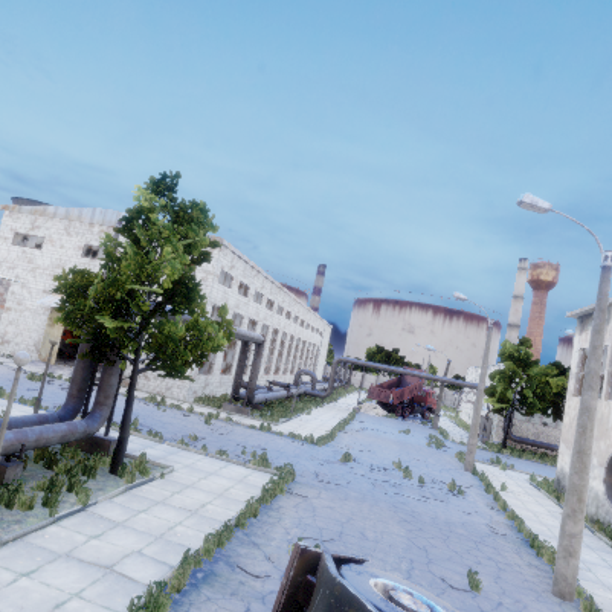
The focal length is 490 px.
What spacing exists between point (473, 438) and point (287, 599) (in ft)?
89.5

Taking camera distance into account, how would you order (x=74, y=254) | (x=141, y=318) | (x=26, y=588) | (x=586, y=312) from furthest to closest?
1. (x=74, y=254)
2. (x=586, y=312)
3. (x=141, y=318)
4. (x=26, y=588)

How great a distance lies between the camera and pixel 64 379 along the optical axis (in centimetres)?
2970

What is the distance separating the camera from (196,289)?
1530cm

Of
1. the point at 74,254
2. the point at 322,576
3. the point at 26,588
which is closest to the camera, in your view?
the point at 322,576

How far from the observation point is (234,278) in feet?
123

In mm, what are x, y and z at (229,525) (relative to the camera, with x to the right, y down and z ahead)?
(-1832, 5154, 11456)

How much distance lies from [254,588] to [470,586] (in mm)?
5502

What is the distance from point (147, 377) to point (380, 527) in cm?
2237

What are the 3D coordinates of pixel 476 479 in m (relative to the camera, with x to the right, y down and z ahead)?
(9.03, 9.32, 27.12)

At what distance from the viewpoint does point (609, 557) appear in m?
17.6

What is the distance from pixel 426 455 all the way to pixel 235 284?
18.3 meters

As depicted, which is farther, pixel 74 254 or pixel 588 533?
pixel 74 254

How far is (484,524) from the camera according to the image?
18.3 metres

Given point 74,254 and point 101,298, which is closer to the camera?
point 101,298

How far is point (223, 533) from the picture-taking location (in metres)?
11.3

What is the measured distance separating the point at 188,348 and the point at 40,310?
25.8 meters

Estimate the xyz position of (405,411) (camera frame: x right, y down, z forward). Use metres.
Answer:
(11.16, 12.10, 57.43)

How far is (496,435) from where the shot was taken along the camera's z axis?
49772mm

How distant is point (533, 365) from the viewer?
1697 inches

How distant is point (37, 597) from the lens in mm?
7515

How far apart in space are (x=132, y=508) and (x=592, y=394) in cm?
1209

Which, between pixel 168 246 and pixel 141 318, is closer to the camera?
pixel 168 246
